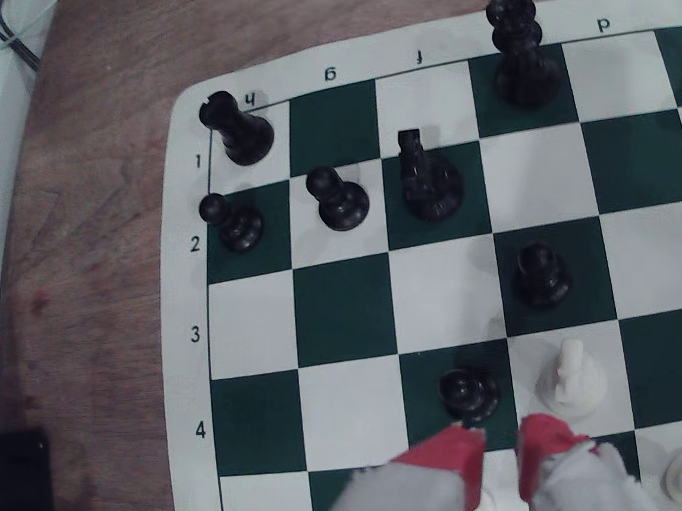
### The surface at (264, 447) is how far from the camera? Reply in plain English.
The depth is 25.1 centimeters.

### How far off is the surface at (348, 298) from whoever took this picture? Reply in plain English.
The depth is 25.6 centimeters.

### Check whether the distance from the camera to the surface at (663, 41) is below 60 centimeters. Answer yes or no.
Yes

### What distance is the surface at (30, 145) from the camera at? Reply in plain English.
Approximately 34.3 centimeters.

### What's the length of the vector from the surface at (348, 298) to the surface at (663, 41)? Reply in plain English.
Just about 15.3 centimeters.

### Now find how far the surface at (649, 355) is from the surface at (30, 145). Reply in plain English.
Straight line: 30.7 centimeters.

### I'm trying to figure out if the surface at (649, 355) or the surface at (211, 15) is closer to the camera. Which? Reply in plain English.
Going with the surface at (649, 355).

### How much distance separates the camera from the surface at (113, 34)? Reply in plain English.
I'd estimate 34.6 centimeters.

